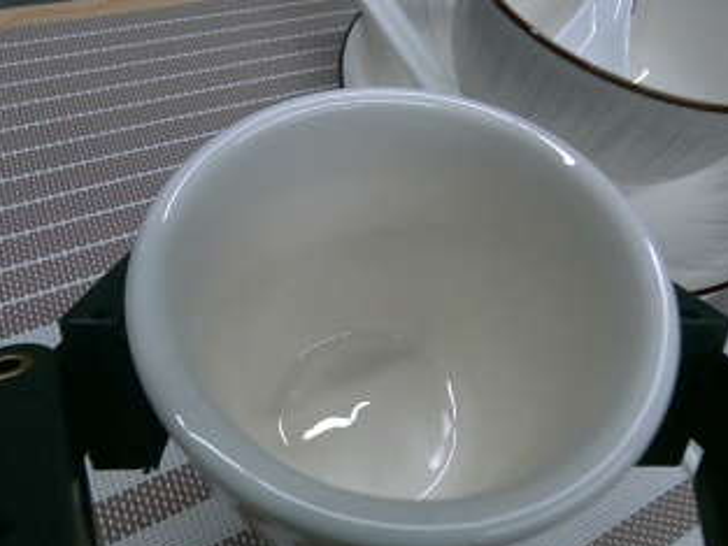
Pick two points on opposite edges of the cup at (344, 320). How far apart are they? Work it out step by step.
Actual span: about 7.9 cm
Opposite edges: (126, 320), (677, 320)
Apparent span = 677 - 126 = 551 px
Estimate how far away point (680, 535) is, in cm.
14.9
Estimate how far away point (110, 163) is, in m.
0.191
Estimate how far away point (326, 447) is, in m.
0.121
